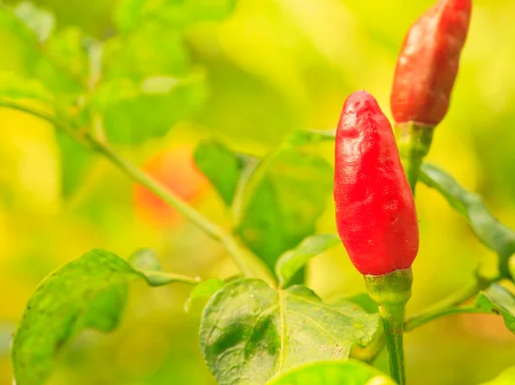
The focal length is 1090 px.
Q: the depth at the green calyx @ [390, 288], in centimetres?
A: 17.5 centimetres or so.
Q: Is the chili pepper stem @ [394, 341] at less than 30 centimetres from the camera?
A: Yep.
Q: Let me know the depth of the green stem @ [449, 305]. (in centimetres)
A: Maybe 20.0 centimetres.
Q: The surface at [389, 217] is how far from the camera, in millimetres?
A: It's 168 millimetres away.
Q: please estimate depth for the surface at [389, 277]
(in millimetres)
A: The camera is 174 millimetres from the surface at [389, 277].
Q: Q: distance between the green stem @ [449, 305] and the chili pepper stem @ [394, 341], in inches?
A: ~1.0 inches
